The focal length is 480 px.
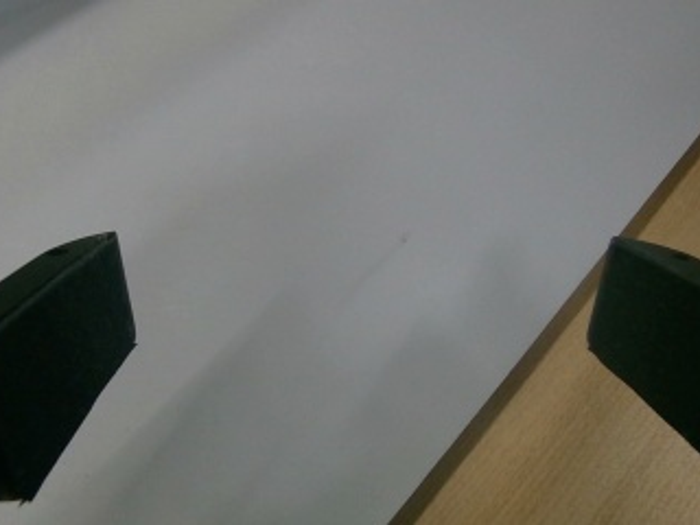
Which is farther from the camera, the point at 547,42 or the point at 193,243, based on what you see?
the point at 547,42

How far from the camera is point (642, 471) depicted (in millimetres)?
129

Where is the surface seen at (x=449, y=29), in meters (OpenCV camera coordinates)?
(0.038, -0.088, 0.181)

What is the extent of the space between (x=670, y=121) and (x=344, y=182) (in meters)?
0.110

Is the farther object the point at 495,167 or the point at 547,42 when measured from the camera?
the point at 547,42

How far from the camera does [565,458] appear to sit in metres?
0.130

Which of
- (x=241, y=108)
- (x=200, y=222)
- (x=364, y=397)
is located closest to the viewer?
(x=364, y=397)

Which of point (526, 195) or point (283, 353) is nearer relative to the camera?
point (283, 353)

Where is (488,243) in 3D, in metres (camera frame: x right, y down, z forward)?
(0.040, -0.005, 0.140)

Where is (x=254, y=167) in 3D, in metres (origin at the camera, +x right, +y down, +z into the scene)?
(-0.031, -0.031, 0.152)

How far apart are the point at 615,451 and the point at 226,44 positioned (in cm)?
18.5

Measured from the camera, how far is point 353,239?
0.140 meters

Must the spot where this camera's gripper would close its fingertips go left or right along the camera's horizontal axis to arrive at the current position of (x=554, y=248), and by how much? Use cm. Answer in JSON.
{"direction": "right", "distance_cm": 5.4}

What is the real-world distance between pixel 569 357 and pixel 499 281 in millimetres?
33

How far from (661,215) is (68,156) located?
201 mm

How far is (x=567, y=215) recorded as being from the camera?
14.4 cm

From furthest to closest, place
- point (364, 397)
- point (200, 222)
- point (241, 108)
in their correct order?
point (241, 108), point (200, 222), point (364, 397)

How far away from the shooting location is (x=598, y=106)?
0.537 ft

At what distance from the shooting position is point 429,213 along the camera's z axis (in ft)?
0.474

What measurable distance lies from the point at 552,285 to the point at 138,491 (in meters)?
0.119

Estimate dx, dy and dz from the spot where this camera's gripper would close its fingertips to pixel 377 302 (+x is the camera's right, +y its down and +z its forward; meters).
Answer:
(0.003, 0.009, 0.020)

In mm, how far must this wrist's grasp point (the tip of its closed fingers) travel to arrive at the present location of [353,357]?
26

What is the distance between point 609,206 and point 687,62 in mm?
74

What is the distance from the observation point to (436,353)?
125 mm

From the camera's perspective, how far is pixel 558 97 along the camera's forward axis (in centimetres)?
16.6

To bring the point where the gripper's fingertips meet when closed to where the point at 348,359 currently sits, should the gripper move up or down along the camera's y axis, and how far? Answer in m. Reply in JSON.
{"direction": "down", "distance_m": 0.023}

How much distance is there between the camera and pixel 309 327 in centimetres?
12.8
